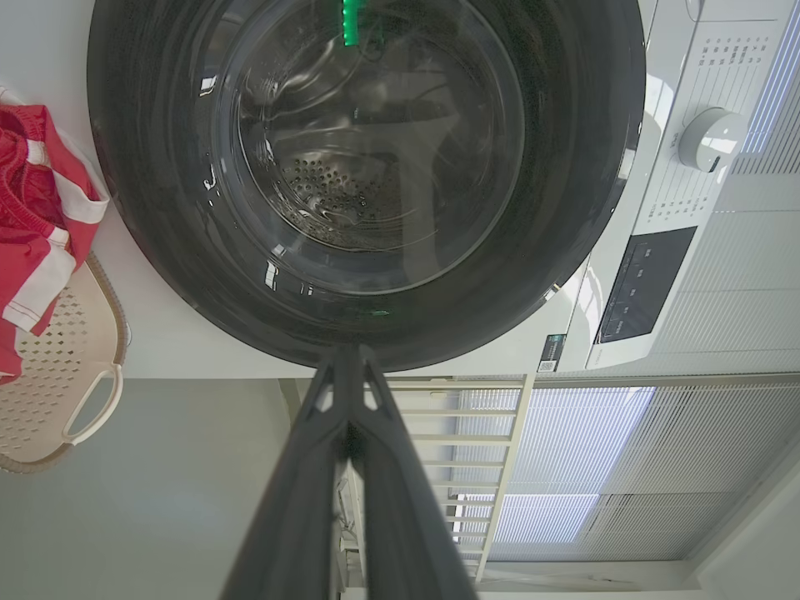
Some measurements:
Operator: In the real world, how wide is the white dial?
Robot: ~5.1 centimetres
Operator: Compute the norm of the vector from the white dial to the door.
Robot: ~50.7 centimetres
